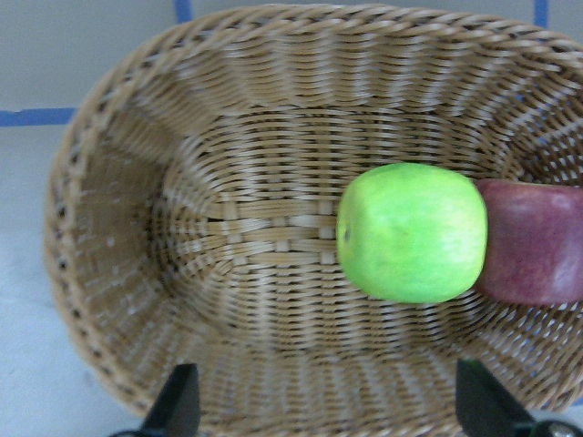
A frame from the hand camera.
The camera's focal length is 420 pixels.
**Question:** If a divider is placed between the red apple @ (533, 264) and the yellow-green apple @ (412, 225), on which side of it in the image does the red apple @ (533, 264) end up, right or left?
**Answer:** right

**Question:** Which way would a fan aimed from the red apple @ (533, 264) at the yellow-green apple @ (412, 225) push the air, left or right as seen by the camera?
**Answer:** left

